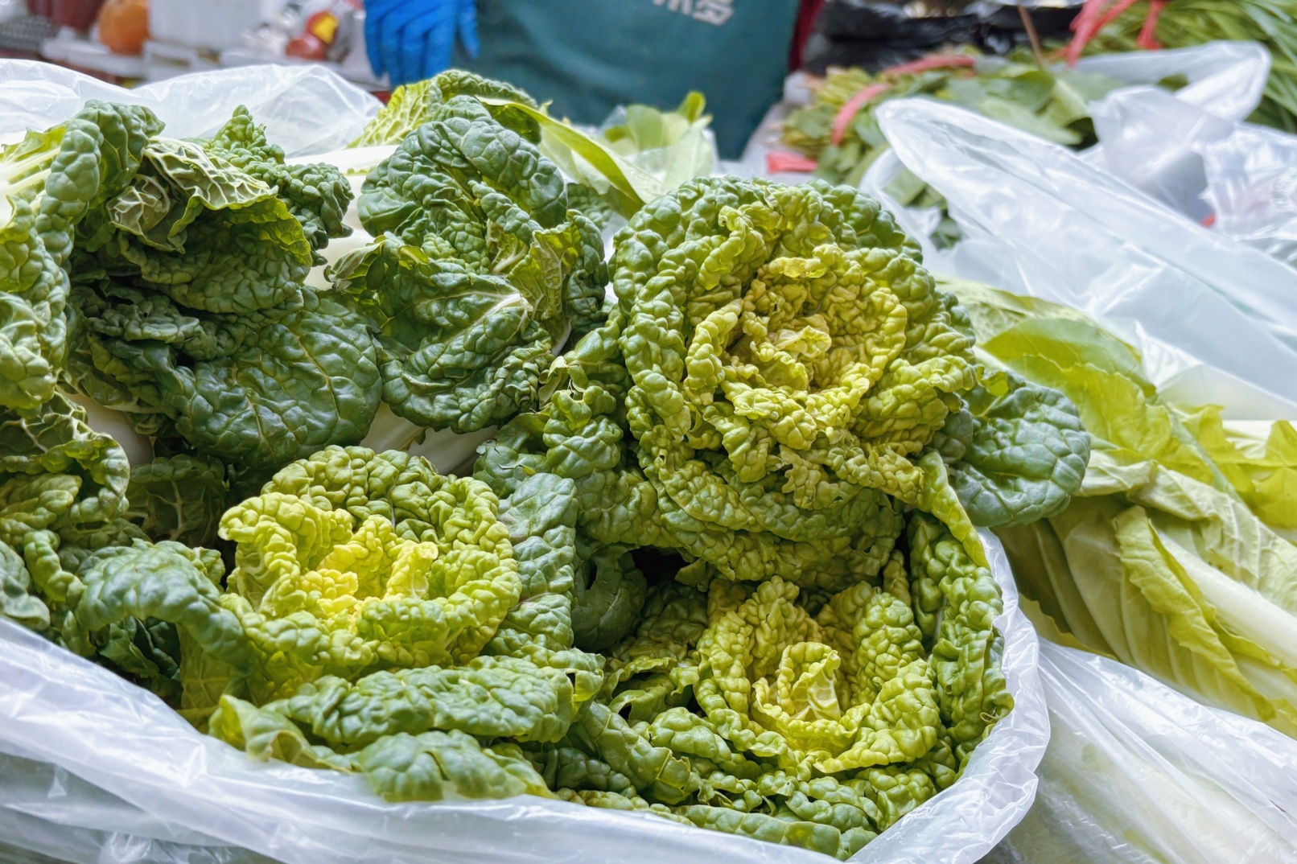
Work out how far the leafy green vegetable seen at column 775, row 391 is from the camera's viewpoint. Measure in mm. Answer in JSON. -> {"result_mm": 730}
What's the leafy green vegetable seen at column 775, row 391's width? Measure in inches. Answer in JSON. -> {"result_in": 10.6}
